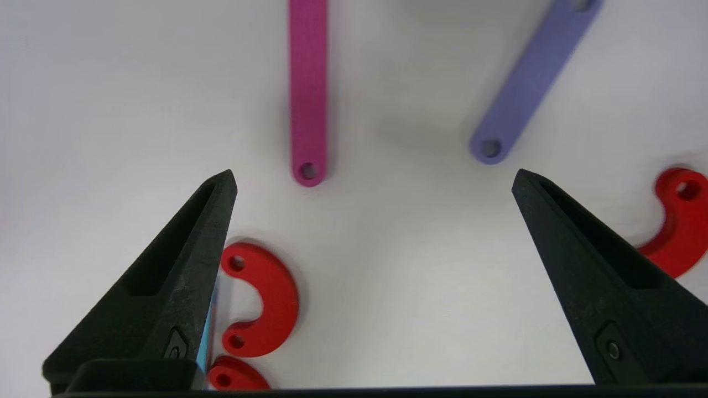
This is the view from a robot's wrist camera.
Operator: What depth would a depth sensor at the camera report for the pink strip at (308, 93)? [cm]
Robot: 17.5
Operator: What is the depth value of the point at (288, 44)? [cm]
Robot: 17.8
Operator: How far away does the point at (453, 196) sit from the point where this was shot? [cm]
Robot: 18.5
Operator: Of the point at (225, 215) and the purple strip at (534, 77), which one is farther from the camera?
Robot: purple strip at (534, 77)
Operator: Say the depth of the point at (608, 124). [cm]
Robot: 17.0
Operator: The point at (270, 71): more than 33cm from the lens or not? Write 1 for yes and 0 for no.
Robot: 0
